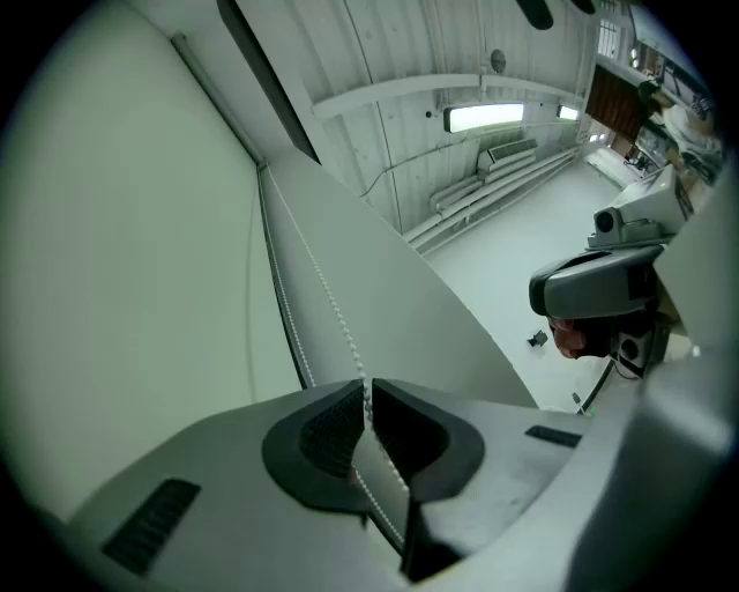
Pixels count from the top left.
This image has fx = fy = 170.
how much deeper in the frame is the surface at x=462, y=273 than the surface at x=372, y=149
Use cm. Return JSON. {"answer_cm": 75}
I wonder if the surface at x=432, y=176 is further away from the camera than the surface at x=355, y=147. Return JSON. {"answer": true}
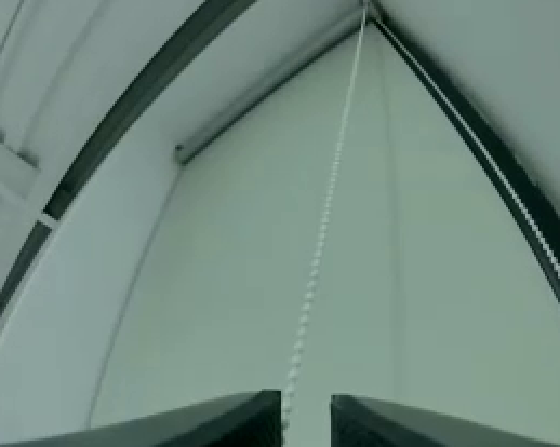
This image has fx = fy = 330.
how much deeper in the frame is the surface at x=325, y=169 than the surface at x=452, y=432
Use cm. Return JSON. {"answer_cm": 47}
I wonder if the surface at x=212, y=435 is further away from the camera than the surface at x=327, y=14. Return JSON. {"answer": false}
